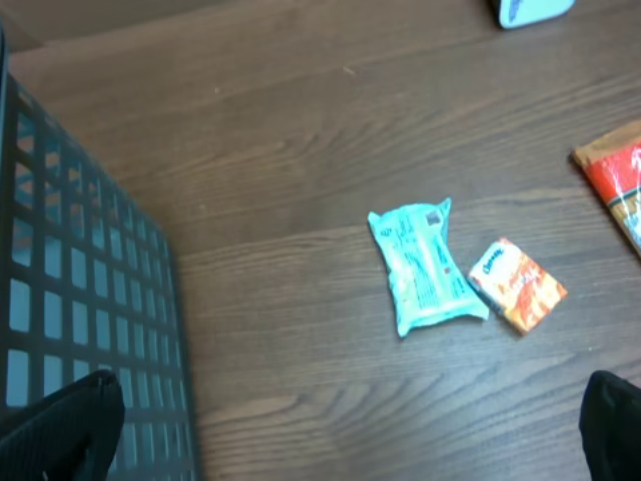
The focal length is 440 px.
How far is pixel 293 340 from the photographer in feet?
1.405

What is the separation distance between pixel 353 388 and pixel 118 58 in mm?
550

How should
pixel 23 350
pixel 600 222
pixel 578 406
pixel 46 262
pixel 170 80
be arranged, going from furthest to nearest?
pixel 170 80, pixel 600 222, pixel 46 262, pixel 23 350, pixel 578 406

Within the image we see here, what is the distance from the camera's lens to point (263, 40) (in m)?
0.578

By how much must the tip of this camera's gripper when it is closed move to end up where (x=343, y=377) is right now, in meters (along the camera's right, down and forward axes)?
(0.018, 0.094, 0.310)

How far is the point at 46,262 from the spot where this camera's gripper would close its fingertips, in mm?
224

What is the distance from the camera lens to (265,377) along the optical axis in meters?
0.421

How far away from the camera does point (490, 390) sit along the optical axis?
374mm

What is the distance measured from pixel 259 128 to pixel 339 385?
310 millimetres

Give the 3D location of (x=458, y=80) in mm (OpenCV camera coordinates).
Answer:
(161, -185, 493)

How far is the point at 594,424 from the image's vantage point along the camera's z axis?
2.98 inches

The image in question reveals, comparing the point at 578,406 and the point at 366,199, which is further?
the point at 366,199

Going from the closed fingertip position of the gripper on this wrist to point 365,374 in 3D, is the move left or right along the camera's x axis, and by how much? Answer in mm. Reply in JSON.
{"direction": "right", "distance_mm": 38}

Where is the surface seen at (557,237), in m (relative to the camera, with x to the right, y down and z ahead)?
(0.231, -0.003, 0.408)

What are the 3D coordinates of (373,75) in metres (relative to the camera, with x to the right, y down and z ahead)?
(0.064, -0.199, 0.521)

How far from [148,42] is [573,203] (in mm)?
586

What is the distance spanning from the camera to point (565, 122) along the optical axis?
1.468ft

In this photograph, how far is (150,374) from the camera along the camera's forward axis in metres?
0.332

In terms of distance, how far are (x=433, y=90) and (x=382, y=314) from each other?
0.877 ft

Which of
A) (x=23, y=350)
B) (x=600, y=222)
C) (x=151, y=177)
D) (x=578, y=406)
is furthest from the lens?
(x=151, y=177)

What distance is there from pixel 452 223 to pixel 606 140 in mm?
172

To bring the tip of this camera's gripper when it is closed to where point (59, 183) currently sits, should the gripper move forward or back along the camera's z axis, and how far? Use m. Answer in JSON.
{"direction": "forward", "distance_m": 0.190}

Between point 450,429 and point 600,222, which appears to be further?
point 600,222

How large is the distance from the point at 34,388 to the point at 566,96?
0.527m

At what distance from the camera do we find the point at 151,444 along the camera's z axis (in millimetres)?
304

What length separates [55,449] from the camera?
67mm

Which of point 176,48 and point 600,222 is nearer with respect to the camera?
point 600,222
